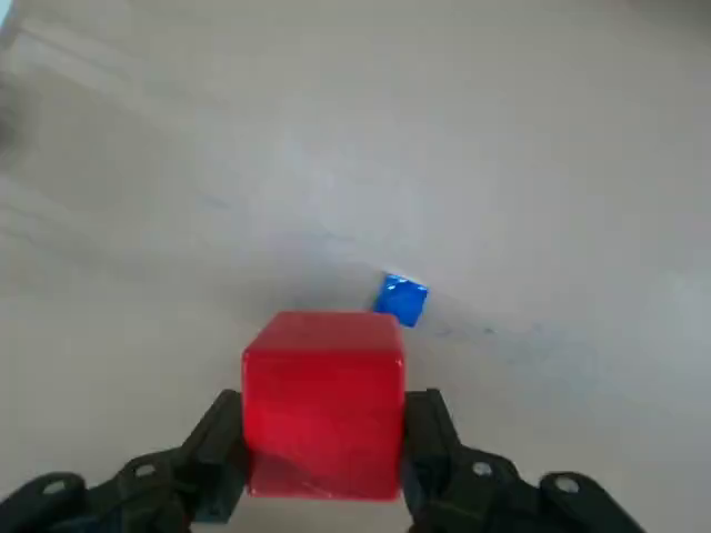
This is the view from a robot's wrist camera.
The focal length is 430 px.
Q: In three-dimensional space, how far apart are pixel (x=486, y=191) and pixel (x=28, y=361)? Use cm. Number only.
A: 38.7
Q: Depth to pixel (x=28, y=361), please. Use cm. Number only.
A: 33.9
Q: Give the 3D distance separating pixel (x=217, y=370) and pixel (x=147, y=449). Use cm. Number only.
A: 8.7
